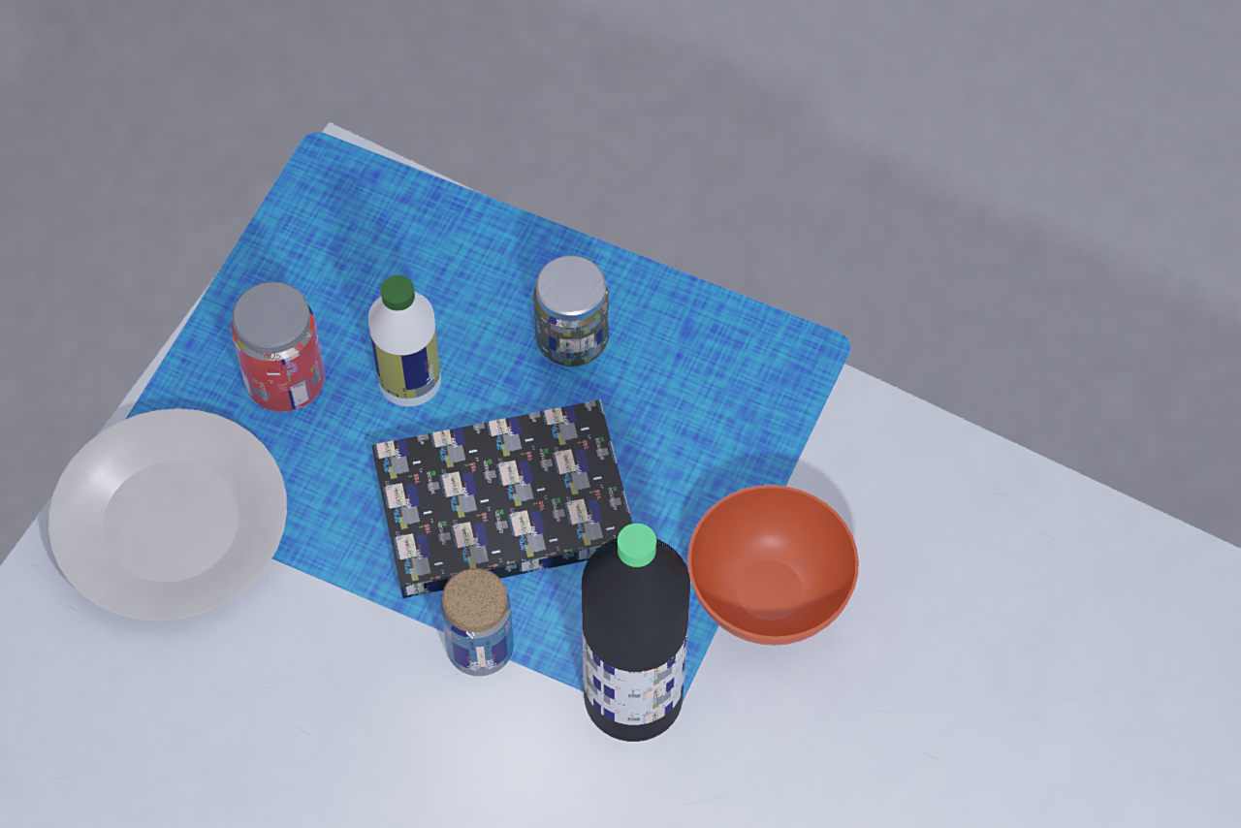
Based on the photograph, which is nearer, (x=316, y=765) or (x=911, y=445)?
(x=316, y=765)

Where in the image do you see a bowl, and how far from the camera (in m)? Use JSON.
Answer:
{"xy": [773, 564], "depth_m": 2.293}

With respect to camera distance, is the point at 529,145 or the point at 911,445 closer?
the point at 911,445

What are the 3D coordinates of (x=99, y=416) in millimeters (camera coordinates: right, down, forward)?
(-637, 3, 3083)

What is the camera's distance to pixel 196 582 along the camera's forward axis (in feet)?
7.475

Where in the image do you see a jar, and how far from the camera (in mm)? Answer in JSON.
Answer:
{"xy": [477, 621], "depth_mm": 2149}

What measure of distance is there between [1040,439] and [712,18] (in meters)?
0.749

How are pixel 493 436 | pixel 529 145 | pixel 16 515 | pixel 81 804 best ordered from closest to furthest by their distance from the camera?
1. pixel 81 804
2. pixel 493 436
3. pixel 16 515
4. pixel 529 145

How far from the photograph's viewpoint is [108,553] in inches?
90.35

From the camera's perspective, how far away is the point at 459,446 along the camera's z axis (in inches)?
91.63

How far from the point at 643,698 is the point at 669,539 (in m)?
0.221

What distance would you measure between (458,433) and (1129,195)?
4.110 feet

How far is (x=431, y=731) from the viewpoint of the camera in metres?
2.218

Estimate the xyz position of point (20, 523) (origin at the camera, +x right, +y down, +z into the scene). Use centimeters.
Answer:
(-71.6, 13.0, 301.2)

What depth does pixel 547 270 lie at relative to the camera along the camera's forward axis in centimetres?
233.4

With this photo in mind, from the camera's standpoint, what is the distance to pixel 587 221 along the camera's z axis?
3.223 m

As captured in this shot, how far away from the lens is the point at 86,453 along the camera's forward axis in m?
2.327

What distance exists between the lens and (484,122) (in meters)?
3.297

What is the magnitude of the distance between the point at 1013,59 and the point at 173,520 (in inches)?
59.31
